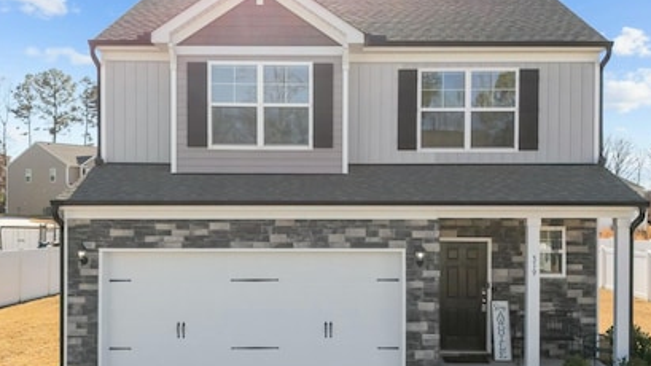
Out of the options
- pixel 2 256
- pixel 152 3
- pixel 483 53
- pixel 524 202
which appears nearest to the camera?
pixel 524 202

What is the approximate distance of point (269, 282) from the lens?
884 centimetres

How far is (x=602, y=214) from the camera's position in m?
8.47

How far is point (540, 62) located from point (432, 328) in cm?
527

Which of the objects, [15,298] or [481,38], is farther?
[15,298]

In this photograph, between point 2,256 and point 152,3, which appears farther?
point 2,256

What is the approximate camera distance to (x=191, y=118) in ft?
31.5

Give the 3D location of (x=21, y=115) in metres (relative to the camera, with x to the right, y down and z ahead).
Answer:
(-29.63, -6.54, 53.98)

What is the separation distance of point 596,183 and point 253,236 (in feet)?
19.1

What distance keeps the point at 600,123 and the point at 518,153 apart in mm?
1640

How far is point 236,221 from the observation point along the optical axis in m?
8.77

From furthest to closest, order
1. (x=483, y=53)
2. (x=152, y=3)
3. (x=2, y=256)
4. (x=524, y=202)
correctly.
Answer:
(x=2, y=256) → (x=152, y=3) → (x=483, y=53) → (x=524, y=202)

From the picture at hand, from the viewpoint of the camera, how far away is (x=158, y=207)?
8634 mm

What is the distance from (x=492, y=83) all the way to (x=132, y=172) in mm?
6708

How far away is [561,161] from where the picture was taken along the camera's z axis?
32.3ft

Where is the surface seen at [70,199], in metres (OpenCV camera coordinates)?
(-3.99, 0.27, 8.57)

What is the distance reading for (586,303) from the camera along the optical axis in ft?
31.8

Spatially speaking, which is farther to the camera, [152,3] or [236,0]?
[152,3]

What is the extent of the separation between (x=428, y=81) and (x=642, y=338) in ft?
19.6

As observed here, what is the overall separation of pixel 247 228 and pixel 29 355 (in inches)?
209

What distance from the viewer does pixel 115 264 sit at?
8.84 meters

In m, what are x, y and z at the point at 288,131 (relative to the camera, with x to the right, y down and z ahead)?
(-0.65, -0.92, 9.70)

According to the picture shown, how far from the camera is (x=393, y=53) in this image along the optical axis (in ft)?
32.8
